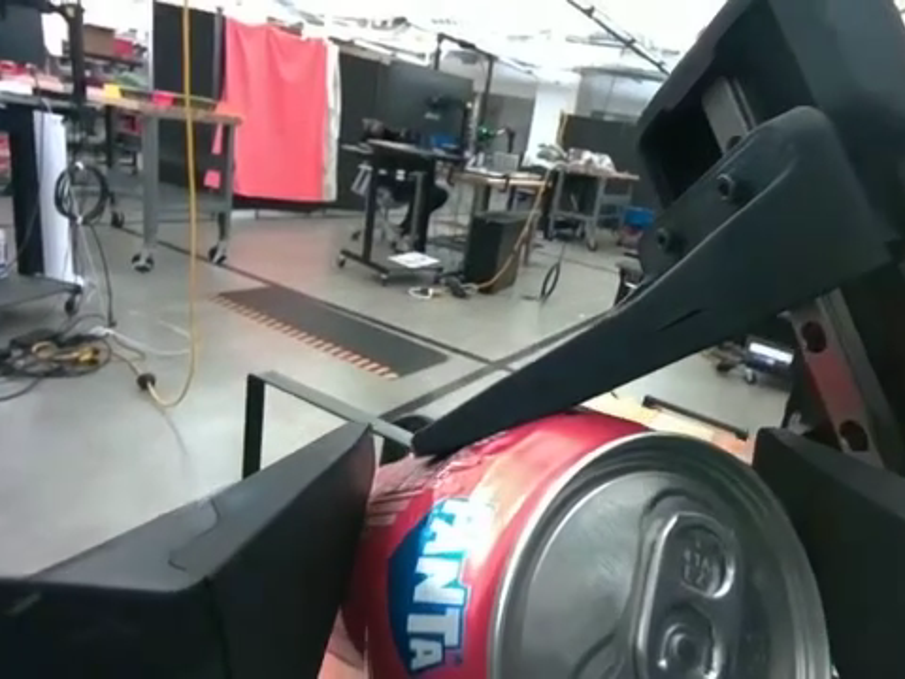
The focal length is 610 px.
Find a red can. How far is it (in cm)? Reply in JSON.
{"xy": [583, 553], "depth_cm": 6.9}
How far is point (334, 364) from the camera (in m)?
2.86
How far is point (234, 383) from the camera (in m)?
2.50
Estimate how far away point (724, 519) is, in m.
0.08
